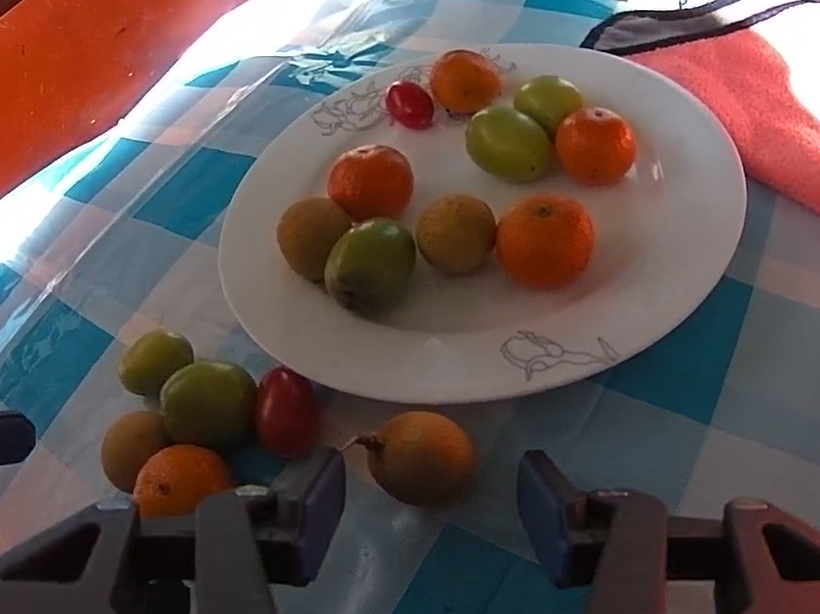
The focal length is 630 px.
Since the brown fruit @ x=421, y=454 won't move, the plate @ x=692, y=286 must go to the left in the image to meet it.
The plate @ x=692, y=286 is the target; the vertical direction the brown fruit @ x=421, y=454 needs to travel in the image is up.
